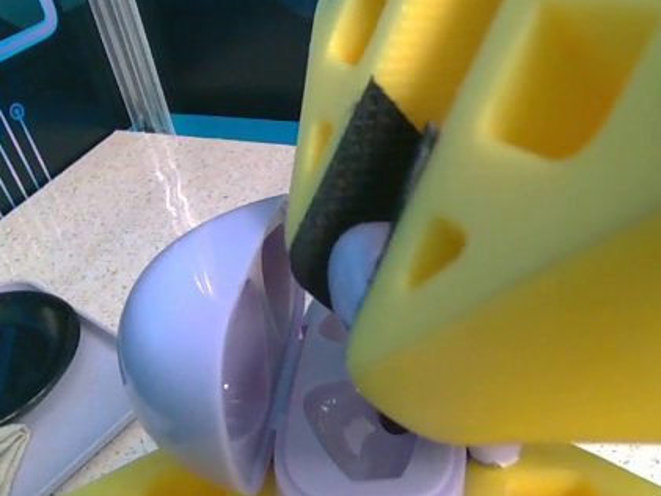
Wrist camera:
(1) Estimate the depth separation of the surface at [73, 283] relative to the open lilac charging case @ [365, 481].
Options: 19 cm | 31 cm | 50 cm | 80 cm
Solution: 50 cm
(2) Would the surface at [248, 27] be more than 90 cm from the camera in this shot?
Options: No | Yes
Solution: No
(3) Compute the depth of the surface at [85, 80] in camera coordinates.
Options: 148 cm | 37 cm | 74 cm | 296 cm
Solution: 74 cm
